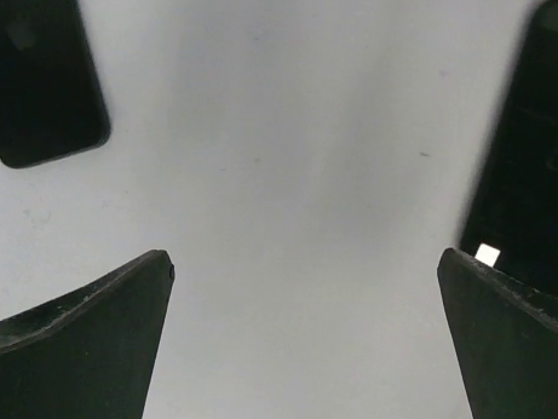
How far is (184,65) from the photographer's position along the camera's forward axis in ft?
0.918

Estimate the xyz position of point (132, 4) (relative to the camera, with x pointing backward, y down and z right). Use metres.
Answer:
(-0.282, -0.120, -0.085)

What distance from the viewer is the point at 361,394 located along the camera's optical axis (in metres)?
0.277

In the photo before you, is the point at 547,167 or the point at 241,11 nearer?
the point at 547,167

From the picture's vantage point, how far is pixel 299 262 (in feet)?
0.908

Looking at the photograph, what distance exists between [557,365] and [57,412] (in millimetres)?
88

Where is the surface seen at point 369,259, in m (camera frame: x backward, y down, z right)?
(-0.270, 0.028, 0.052)

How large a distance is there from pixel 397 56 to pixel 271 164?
0.092 meters

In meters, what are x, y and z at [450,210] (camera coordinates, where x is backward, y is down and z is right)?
(-0.260, 0.000, 0.095)

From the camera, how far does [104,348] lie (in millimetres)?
106

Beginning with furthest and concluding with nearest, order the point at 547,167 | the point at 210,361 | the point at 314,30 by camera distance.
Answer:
the point at 210,361
the point at 314,30
the point at 547,167

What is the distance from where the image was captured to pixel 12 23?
0.288 metres

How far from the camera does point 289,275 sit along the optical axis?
0.278 meters

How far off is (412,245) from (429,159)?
0.160 ft

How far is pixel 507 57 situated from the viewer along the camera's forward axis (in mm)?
248

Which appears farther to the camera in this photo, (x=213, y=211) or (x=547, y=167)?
(x=213, y=211)

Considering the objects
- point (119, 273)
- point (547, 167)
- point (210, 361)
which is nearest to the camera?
point (119, 273)

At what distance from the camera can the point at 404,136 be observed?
26.1cm

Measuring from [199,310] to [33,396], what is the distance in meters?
0.212

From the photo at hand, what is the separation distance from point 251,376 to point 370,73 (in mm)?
189

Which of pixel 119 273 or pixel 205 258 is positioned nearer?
pixel 119 273

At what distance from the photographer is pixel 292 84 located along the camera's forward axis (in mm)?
270

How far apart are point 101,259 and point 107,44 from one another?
129 millimetres
